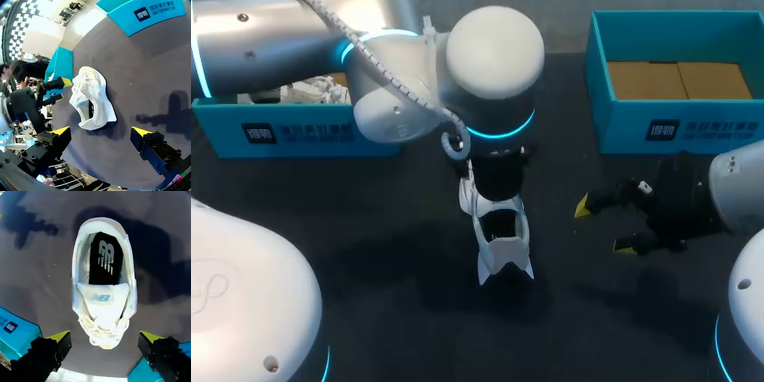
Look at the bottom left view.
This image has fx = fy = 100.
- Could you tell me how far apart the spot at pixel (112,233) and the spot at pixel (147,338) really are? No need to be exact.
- 11 centimetres
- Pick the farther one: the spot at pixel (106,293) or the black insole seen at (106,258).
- The black insole seen at (106,258)
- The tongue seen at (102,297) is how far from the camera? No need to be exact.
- 13 centimetres
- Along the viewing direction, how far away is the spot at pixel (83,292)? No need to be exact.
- 14 centimetres
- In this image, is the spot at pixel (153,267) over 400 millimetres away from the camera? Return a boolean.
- False
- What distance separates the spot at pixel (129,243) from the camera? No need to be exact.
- 11 centimetres
